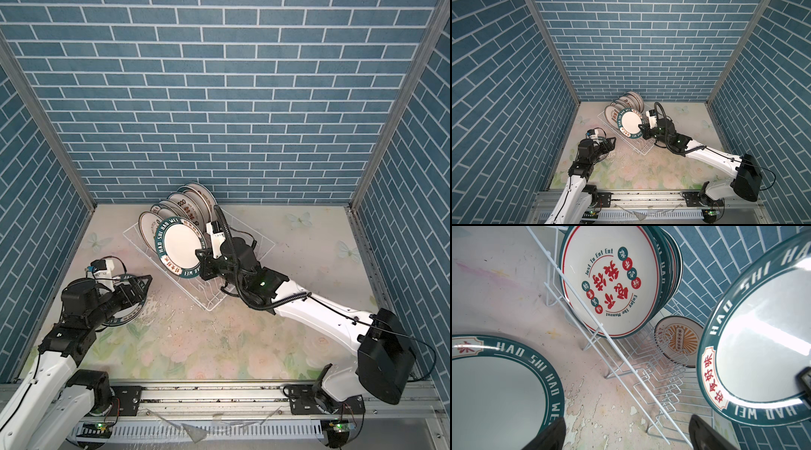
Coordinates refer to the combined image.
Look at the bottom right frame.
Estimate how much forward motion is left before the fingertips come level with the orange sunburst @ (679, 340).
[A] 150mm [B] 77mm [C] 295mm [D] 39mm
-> [C]
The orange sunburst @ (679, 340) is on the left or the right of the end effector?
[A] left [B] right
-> [B]
